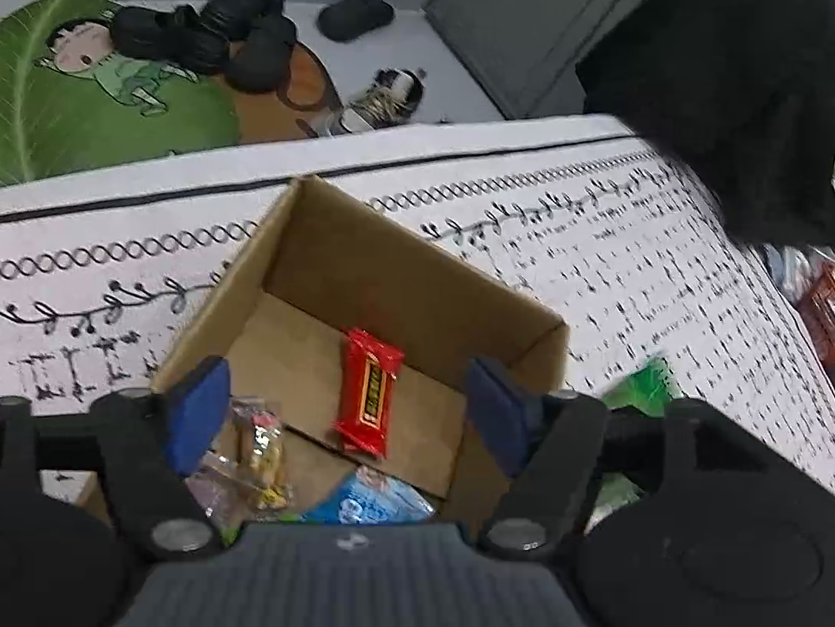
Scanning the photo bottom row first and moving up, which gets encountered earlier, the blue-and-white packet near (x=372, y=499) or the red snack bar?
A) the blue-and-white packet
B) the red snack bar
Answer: A) the blue-and-white packet
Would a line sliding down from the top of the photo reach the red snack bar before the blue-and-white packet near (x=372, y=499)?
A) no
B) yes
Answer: B) yes
